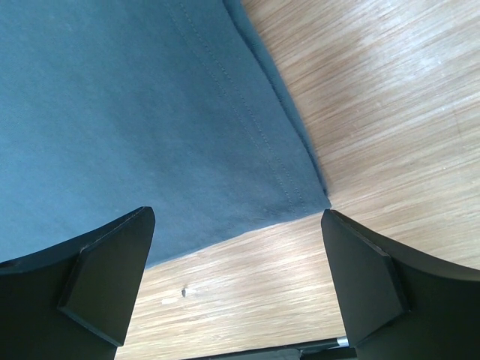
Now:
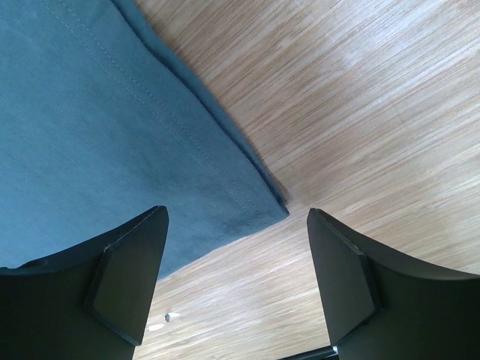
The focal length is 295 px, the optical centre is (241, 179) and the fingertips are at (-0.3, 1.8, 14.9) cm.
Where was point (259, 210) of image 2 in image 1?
[303, 199]
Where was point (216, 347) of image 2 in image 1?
[223, 327]
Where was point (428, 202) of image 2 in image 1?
[464, 211]
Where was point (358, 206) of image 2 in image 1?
[396, 207]
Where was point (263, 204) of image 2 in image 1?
[308, 193]
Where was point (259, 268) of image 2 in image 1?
[286, 255]
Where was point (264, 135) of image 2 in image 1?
[324, 127]
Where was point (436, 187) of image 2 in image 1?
[476, 198]
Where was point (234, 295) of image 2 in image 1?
[254, 279]
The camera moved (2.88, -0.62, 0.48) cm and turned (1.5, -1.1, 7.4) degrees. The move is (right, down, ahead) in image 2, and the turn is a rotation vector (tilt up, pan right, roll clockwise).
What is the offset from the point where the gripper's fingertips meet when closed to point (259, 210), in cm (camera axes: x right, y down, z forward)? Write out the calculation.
Match in image 1: (303, 199)
Lens distortion: small
Corrected for the turn = (303, 199) rotated by (-1.5, 1.1, -7.4) degrees = (312, 198)
Disparity in x = 312 - 259 = 53 px
Pixels from centre = 312 - 241 = 71 px
Depth = (focal length · move right - pixels from centre · move ahead) / disparity = (295 · 2.88 - 71 · 0.48) / 53 = (849.6 - 34.08) / 53 = 815.52 / 53 = 15.4 cm
Right of the camera = (x - centre x) · depth / focal length = (259 - 241) · 15.4 / 295 = 0.9 cm
Down from the camera = (y - centre y) · depth / focal length = (210 - 179) · 15.4 / 295 = 1.6 cm
Offset = (right, down, depth) - fingertips = (0.9, 1.6, 15.4) - (-0.3, 1.8, 14.9) = (1.2, -0.2, 0.5) cm
Between the fingers? yes
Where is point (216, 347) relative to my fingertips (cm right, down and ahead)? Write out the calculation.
Match in image 1: (223, 327)
Lens distortion: small
Corrected for the turn = (223, 327) rotated by (-1.5, 1.1, -7.4) degrees = (248, 337)
Disparity in x = 248 - 216 = 32 px
Pixels from centre = 248 - 241 = 7 px
Depth = (focal length · move right - pixels from centre · move ahead) / disparity = (295 · 2.88 - 7 · 0.48) / 32 = (849.6 - 3.36) / 32 = 846.24 / 32 = 26.4 cm
Right of the camera ≈ -2.3 cm
Down from the camera ≈ 15.2 cm
Offset = (right, down, depth) - fingertips = (-2.3, 15.2, 26.4) - (-0.3, 1.8, 14.9) = (-2.0, 13.4, 11.5) cm
Between the fingers? no
